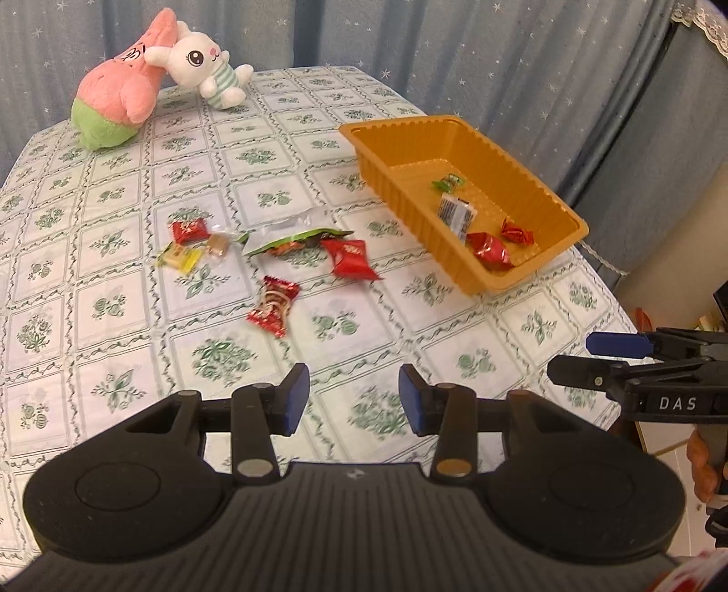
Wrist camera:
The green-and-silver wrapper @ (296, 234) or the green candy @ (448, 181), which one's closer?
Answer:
The green-and-silver wrapper
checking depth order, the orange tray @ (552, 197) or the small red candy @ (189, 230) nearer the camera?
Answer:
The small red candy
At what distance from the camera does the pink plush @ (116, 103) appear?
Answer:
Roughly 13.3 in
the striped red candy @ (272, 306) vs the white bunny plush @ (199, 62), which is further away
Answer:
The white bunny plush
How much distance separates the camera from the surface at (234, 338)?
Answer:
Roughly 10.8 in
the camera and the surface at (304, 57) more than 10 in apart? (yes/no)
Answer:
Yes
